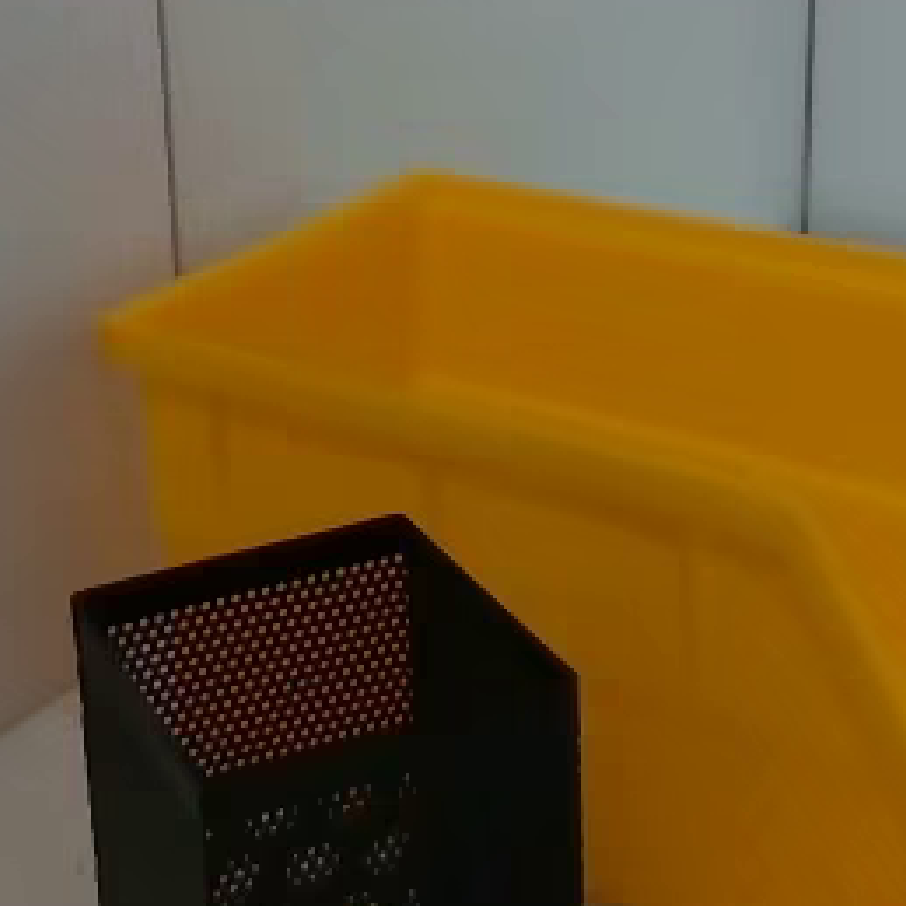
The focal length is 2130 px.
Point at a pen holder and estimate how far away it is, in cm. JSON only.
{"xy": [341, 806], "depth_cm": 36.1}
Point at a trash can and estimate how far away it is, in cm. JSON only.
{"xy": [743, 526], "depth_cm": 41.8}
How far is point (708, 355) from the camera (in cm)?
56.2
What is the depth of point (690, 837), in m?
0.458
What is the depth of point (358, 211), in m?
0.589
